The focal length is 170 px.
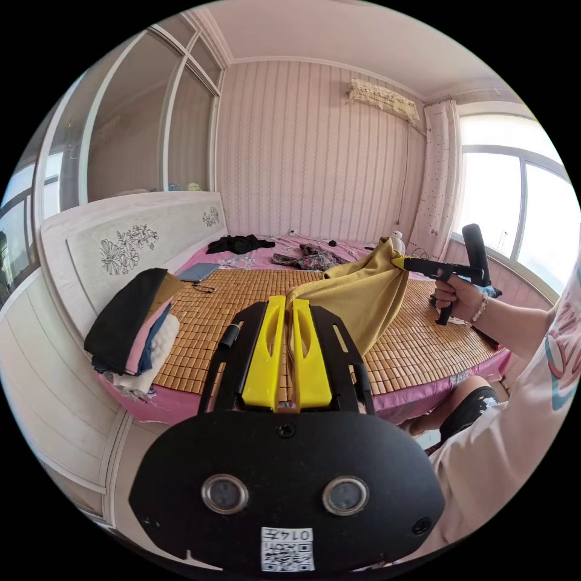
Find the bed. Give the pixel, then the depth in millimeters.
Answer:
(417, 354), 509 millimeters

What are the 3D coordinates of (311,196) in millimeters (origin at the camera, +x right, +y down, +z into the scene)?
(220, -1161, 1813)

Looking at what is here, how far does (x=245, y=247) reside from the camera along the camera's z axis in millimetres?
1406

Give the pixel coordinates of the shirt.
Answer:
(357, 296)

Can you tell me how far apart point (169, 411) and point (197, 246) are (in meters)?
1.235

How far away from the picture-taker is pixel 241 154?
1486 mm

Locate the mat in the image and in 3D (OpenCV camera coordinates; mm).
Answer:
(242, 290), at (-254, -24, 826)

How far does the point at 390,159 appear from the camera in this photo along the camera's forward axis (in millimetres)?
1526

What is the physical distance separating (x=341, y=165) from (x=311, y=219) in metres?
0.766

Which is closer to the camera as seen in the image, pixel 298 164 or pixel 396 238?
pixel 396 238

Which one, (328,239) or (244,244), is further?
(328,239)

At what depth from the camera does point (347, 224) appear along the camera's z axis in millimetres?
1997

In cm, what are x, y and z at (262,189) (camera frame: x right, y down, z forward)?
(-35.9, -122.4, 173.7)

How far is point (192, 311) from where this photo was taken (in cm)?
65.3

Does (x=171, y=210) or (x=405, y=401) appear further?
(x=171, y=210)

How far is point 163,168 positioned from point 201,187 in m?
0.940

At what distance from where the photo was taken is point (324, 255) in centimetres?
116.4

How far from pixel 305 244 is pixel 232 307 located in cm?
93.6

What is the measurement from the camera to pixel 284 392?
1.287 feet

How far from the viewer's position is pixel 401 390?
0.403 meters
